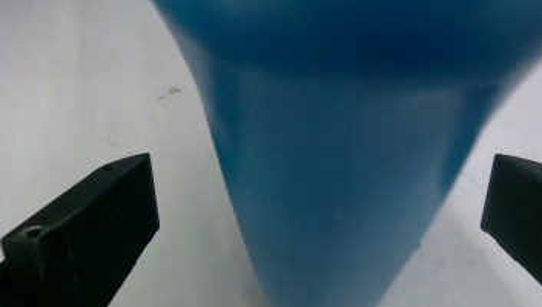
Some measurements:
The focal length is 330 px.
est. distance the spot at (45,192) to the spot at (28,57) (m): 0.138
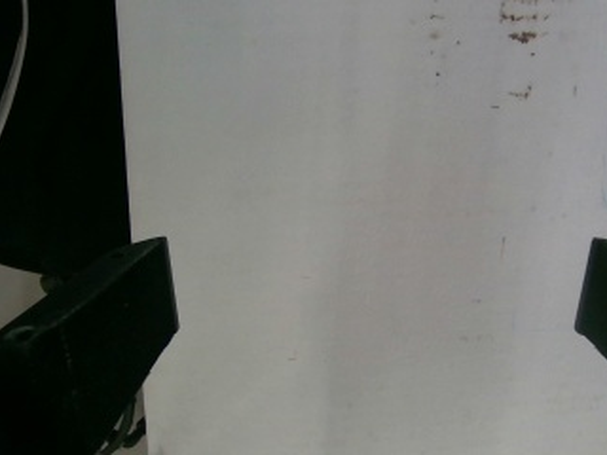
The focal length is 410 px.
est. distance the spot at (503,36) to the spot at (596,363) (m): 0.230
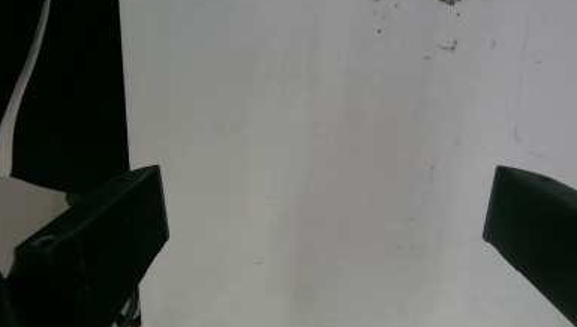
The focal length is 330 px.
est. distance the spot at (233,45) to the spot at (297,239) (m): 0.157
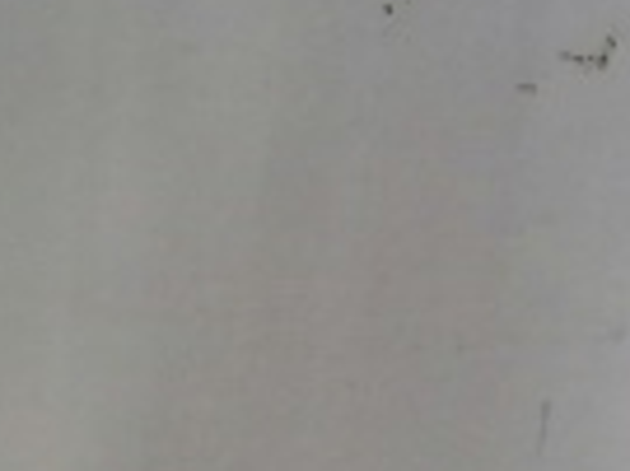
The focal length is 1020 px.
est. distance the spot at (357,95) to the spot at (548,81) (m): 0.049
